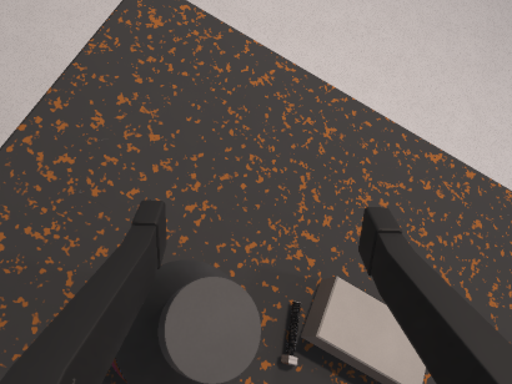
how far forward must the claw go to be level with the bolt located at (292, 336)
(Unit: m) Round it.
0.06 meters.

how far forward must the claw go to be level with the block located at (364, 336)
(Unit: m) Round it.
0.06 meters.

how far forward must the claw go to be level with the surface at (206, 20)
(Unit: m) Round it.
0.22 meters.

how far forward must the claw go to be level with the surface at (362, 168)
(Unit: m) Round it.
0.17 meters.

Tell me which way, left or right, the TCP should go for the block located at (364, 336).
Right.

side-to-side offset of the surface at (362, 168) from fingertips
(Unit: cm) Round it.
9 centimeters right.

